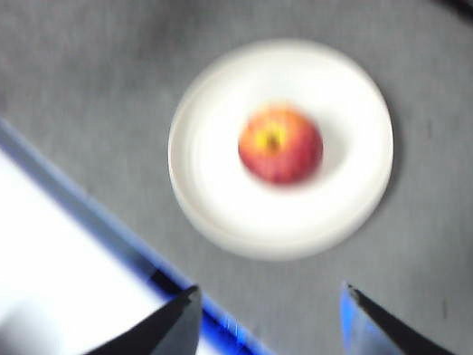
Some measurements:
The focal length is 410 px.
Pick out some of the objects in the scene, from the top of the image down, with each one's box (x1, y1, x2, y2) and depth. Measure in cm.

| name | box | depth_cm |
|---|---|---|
| white plate | [168, 40, 393, 260] | 37.3 |
| red apple | [239, 104, 323, 185] | 31.7 |

